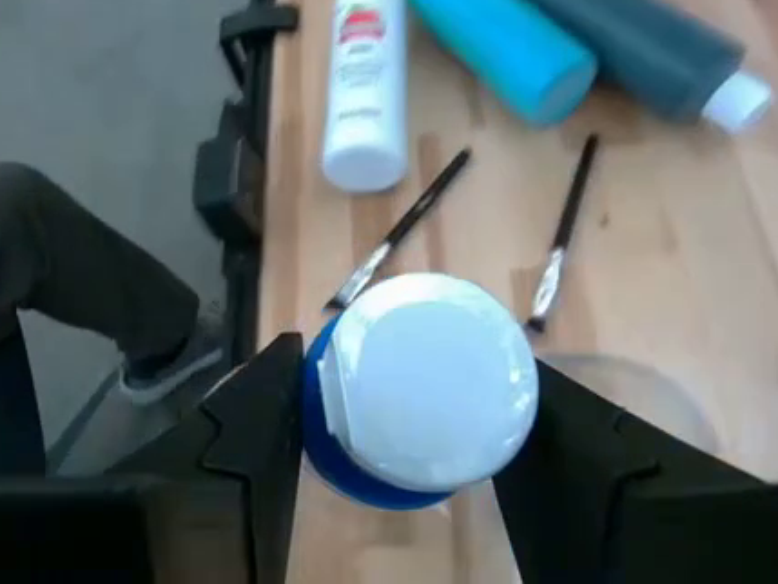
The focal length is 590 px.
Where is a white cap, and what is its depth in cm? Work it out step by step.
Position in the image: (740, 102)
Edges: (720, 88), (758, 119)
Span in pixels = √((758 - 720)² + (119 - 88)²) = 49 px
Real span ≈ 2.5 cm
Depth = focal length × real span / span in pixels = 590 × 2.5 / 49 = 30.1 cm
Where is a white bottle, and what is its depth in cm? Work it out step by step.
Position in the image: (365, 138)
Edges: (330, 79), (405, 79)
Span in pixels = 405 - 330 = 75 px
Real span ≈ 4.5 cm
Depth = focal length × real span / span in pixels = 590 × 4.5 / 75 = 35.4 cm
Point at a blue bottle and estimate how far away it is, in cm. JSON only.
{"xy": [526, 58], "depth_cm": 33.6}
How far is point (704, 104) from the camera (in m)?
0.32
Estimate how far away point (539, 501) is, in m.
0.08
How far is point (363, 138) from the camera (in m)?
0.32
